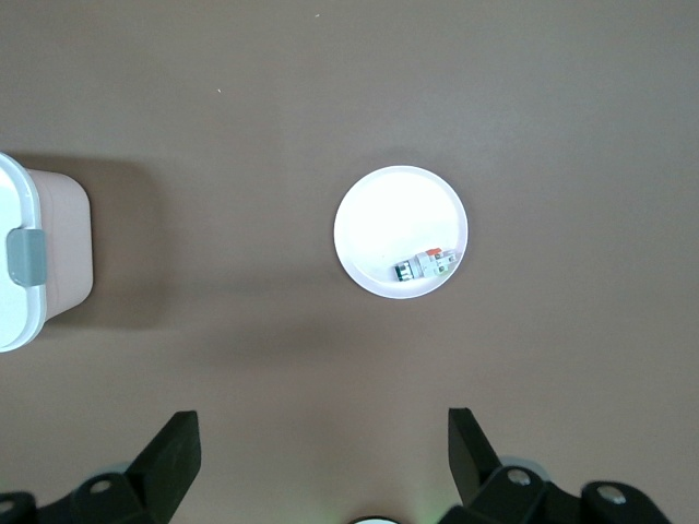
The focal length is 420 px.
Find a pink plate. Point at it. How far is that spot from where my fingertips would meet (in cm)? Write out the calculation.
Where the fingertips would meet: pixel (324, 417), depth ≈ 16.4 cm
Pink plate: pixel (383, 218), depth ≈ 59.5 cm
Forward = object depth - fingertip depth = 59.5 - 16.4 = 43.1 cm
Right of the fingertips ≈ 5.5 cm
Down from the fingertips ≈ -12.3 cm
Total distance = sqrt(forward^2 + right^2 + down^2) = sqrt(43.1^2 + 5.5^2 + (-12.3)^2) = 45.2 cm
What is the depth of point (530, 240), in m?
0.59
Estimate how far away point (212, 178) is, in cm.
60.5
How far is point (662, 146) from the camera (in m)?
0.57
